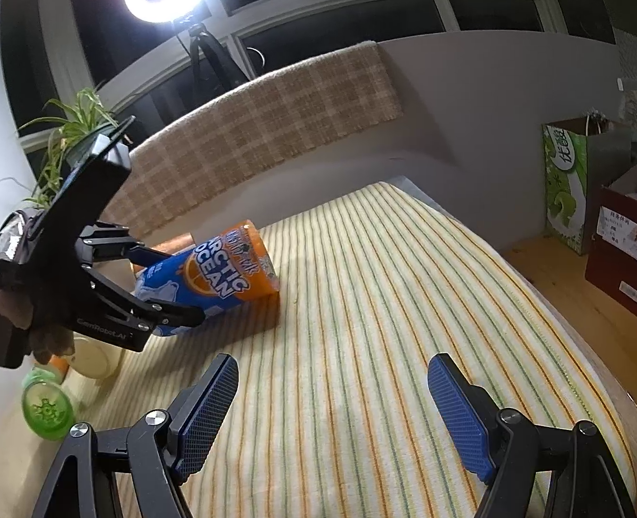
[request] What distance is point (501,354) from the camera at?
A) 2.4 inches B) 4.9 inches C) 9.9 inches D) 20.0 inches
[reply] B)
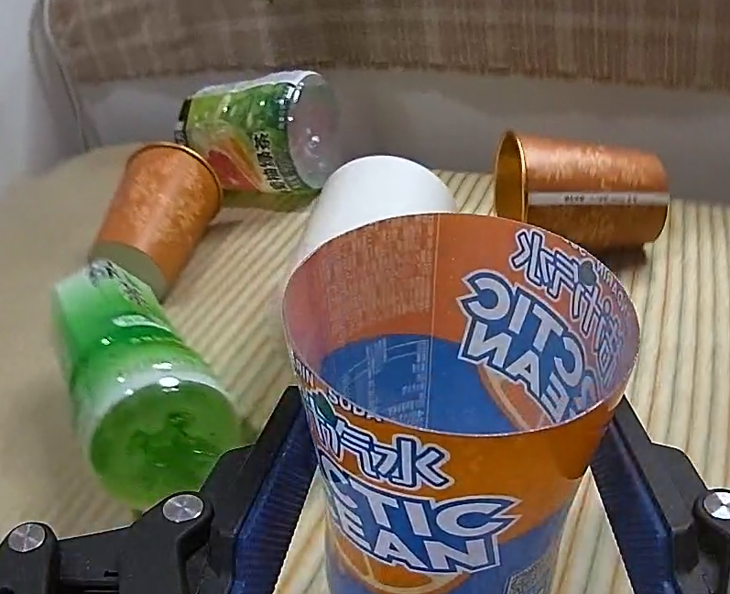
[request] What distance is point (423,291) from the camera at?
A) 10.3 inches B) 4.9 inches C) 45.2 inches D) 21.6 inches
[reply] B)
